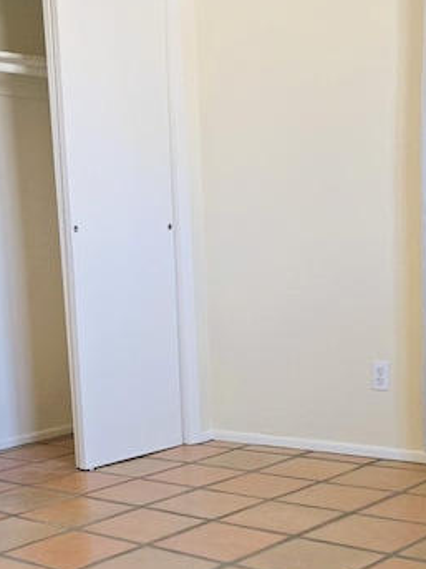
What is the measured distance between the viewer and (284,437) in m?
3.76

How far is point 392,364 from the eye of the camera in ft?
11.3

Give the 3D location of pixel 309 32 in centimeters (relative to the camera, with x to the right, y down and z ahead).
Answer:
(35, -92, 364)

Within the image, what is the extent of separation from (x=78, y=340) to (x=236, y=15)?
145cm

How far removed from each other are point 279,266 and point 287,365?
398mm

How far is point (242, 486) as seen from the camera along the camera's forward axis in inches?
123

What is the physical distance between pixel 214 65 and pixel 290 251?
33.2 inches

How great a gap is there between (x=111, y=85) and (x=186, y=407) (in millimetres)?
1332

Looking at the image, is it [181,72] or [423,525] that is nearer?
[423,525]

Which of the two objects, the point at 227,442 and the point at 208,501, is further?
the point at 227,442

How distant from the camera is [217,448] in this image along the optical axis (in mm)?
3812

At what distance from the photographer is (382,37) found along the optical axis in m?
3.45

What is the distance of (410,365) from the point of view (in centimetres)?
341

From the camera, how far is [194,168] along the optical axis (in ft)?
13.0

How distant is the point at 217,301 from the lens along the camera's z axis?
156 inches

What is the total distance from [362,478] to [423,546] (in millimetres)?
780

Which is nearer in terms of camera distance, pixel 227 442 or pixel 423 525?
pixel 423 525

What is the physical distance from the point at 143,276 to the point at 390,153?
40.7 inches

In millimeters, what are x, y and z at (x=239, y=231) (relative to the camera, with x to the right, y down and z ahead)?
(103, -207, 3867)

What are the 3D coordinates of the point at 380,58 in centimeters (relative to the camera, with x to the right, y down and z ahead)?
(58, -78, 346)

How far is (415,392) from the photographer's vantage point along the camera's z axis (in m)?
3.39
